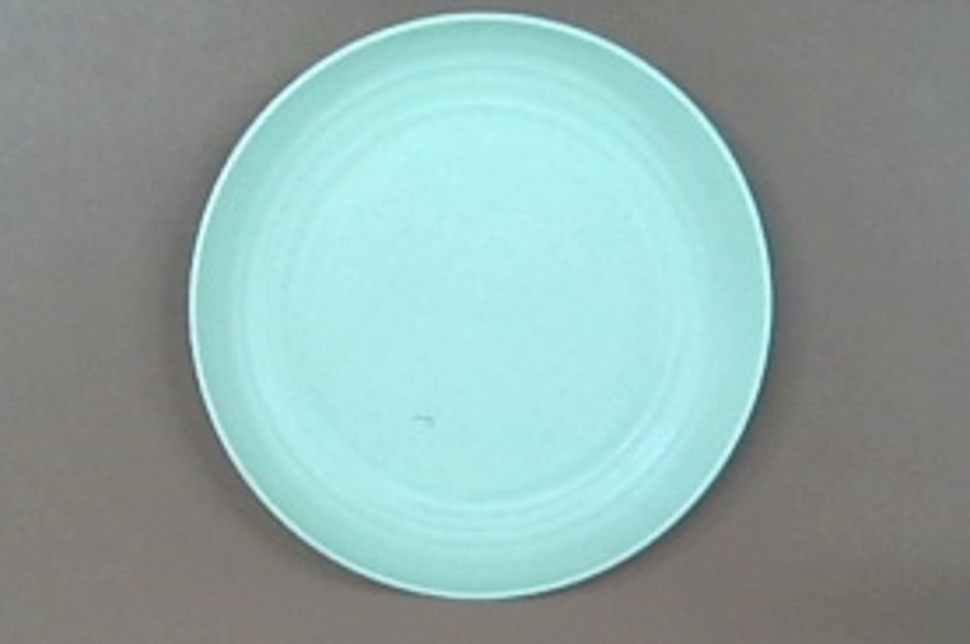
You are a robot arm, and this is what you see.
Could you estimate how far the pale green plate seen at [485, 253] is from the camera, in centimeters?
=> 54.4 centimeters.
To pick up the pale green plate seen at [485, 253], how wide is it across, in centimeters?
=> I'd say 22.6 centimeters.
